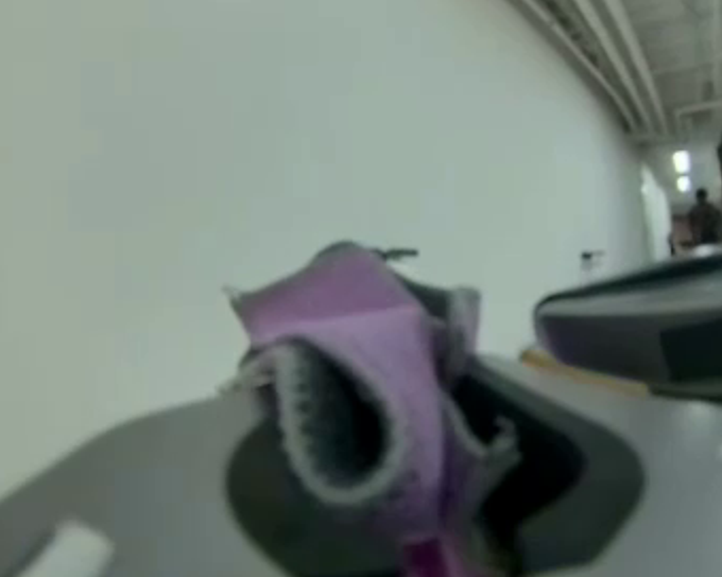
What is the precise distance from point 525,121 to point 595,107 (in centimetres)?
152.6

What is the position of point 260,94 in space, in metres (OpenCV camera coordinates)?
(-0.241, -0.412, 0.617)

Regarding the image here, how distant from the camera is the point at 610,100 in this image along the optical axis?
2251 millimetres

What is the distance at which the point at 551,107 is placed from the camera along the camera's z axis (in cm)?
141.1

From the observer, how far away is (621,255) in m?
2.441

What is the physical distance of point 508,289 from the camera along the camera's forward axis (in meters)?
1.246

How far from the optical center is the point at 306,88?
0.671 metres

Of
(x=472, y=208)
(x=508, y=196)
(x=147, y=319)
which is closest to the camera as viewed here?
(x=147, y=319)

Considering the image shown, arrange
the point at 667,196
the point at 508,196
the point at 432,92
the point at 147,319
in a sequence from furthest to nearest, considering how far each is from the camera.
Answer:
the point at 667,196
the point at 508,196
the point at 432,92
the point at 147,319

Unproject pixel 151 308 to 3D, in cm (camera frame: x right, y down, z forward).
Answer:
(-39.3, 5.4, 58.5)

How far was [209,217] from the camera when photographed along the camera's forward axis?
2.022 ft

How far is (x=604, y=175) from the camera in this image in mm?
2034

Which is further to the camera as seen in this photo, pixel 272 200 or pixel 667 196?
pixel 667 196

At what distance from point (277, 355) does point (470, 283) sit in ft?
3.519

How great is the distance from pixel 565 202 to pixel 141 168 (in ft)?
6.285

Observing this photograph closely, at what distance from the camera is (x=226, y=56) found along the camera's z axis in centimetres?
55.7

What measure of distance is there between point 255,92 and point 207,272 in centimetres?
39.7

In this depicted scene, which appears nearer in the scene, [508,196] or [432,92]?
[432,92]

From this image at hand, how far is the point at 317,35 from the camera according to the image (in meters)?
0.652

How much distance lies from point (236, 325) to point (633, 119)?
398.1 centimetres

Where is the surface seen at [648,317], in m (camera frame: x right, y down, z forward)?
(0.093, 0.016, 0.083)

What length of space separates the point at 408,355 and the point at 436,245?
0.918m

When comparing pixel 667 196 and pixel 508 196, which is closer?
pixel 508 196
